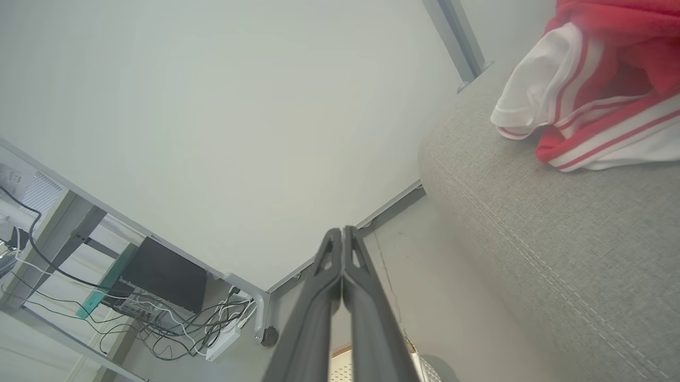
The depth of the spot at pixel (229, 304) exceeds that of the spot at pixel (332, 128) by 56.7 cm.
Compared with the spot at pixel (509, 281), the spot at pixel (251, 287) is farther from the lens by 71.5 cm.
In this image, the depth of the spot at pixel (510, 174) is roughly 25.6 cm.
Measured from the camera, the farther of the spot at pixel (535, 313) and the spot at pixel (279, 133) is the spot at pixel (279, 133).
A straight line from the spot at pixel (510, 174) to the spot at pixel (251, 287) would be 92.3 cm long.
